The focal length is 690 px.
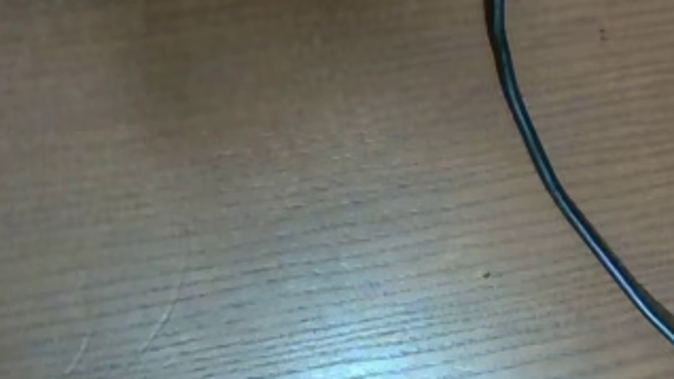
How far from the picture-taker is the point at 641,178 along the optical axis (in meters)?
0.218

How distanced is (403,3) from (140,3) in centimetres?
7.3

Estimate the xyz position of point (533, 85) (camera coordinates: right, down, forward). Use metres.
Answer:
(0.062, -0.032, 0.213)

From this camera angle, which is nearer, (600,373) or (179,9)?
(179,9)

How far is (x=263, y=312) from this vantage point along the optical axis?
0.694ft

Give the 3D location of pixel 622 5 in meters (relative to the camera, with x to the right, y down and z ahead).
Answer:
(0.090, -0.058, 0.213)

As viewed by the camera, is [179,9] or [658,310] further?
[658,310]

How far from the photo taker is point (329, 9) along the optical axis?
0.673 feet

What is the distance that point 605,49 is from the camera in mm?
214

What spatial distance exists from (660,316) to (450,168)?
9.1 centimetres

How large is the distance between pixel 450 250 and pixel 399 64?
0.059 meters

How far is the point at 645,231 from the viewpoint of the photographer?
0.220 meters

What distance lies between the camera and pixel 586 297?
0.724 feet

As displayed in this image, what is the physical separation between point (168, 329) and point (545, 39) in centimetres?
14.5

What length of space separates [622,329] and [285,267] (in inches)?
4.55

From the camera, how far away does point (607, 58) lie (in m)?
0.214

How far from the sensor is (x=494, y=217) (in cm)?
21.5

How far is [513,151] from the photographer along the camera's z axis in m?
0.214

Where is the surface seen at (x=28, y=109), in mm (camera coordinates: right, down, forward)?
(-83, -21, 201)
